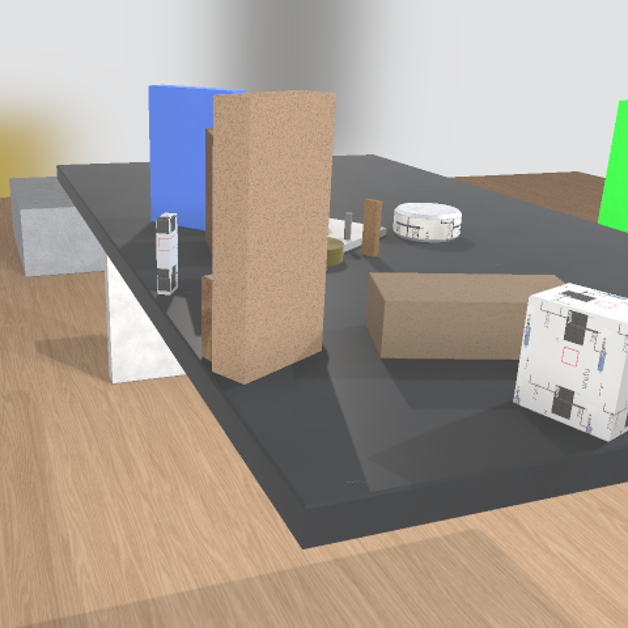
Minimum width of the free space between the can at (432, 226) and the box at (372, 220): 9.1 centimetres
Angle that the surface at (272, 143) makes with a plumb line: 0°
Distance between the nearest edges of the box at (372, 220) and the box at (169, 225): 24.8 centimetres
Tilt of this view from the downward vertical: 70°
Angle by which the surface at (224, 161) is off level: 90°
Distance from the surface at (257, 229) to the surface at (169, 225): 21.8 centimetres
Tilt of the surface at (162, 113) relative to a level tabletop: 90°
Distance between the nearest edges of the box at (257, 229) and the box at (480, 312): 4.6 centimetres
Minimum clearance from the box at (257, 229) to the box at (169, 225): 15.8 centimetres
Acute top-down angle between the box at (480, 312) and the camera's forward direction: 83°
